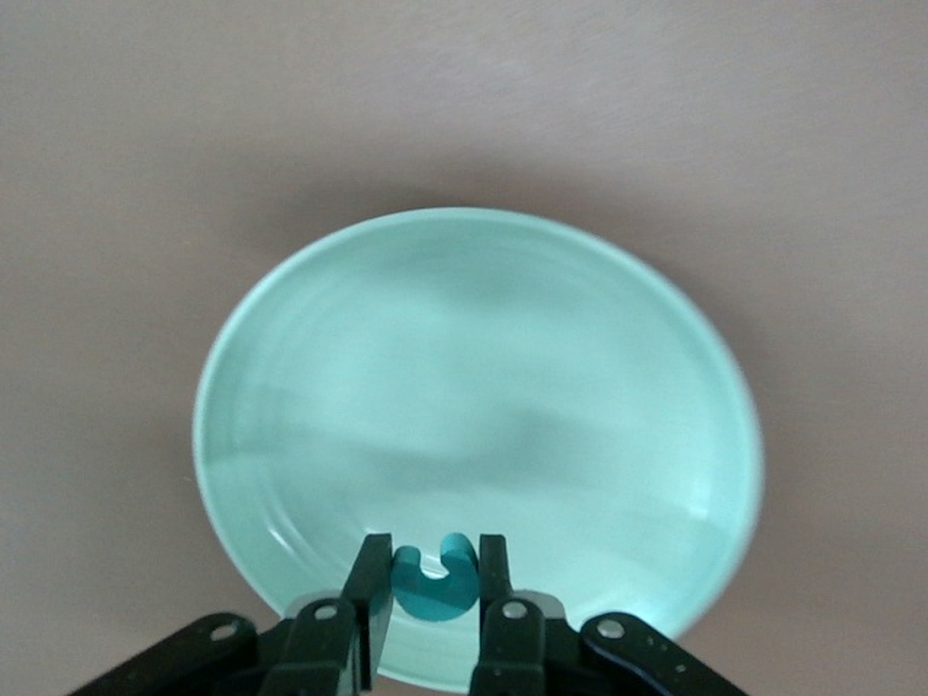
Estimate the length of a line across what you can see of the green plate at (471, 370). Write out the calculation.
Physical size ≈ 19.0 cm
Opposite edges: (197, 400), (758, 433)
Size in the image = √((758 − 197)² + (433 − 400)²) = 562 px
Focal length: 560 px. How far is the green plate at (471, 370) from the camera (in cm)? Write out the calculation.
Distance = focal length × physical size / size in the image = 560 × 19.0 / 562 = 18.9 cm
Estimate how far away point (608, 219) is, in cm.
18.9
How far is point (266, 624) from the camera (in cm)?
26.9
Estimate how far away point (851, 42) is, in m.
0.16
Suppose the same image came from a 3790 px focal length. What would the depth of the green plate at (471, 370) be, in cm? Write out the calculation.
Distance = focal length × physical size / size in the image = 3790 × 19.0 / 562 = 128.1 cm
